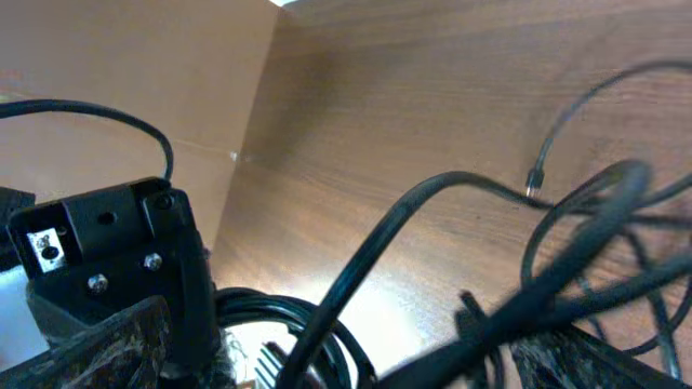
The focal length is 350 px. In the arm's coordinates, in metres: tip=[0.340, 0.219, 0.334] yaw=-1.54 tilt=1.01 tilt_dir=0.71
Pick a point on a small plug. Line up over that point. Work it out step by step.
Small plug: at (534, 178)
Going straight down, the gripper lands at: (605, 307)
Offset right in the picture: about -0.042 m
Offset up in the picture: about 0.136 m
Picture right, in the arm's axes = (cos(yaw), sin(yaw)) = (cos(-1.54), sin(-1.54)) = (0.031, -1.000)
Picture up, in the arm's axes = (-sin(yaw), cos(yaw)) = (1.000, 0.031)
Move = offset right * picture right + offset up * picture up = -0.042 * (0.031, -1.000) + 0.136 * (1.000, 0.031) = (0.135, 0.046) m
Target = tip + move = (0.340, 0.219) + (0.135, 0.046) = (0.475, 0.265) m
Length of the move = sqrt(0.135^2 + 0.046^2) = 0.143 m
Lined up before the move (within 0.02 m)? 0.143 >= 0.02, so no
